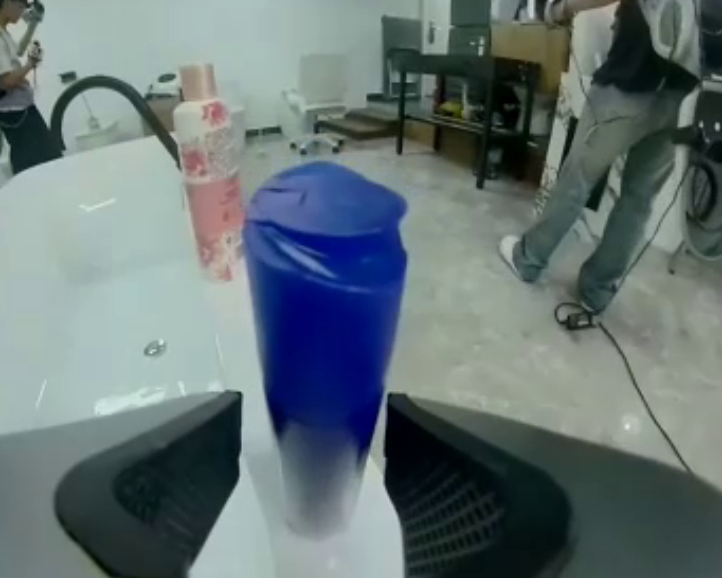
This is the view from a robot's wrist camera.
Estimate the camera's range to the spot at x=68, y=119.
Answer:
228.3 centimetres
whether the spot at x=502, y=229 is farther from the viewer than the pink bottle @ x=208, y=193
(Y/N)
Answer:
Y
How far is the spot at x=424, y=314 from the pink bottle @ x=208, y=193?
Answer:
99.1 centimetres
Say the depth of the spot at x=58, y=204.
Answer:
84.2 centimetres
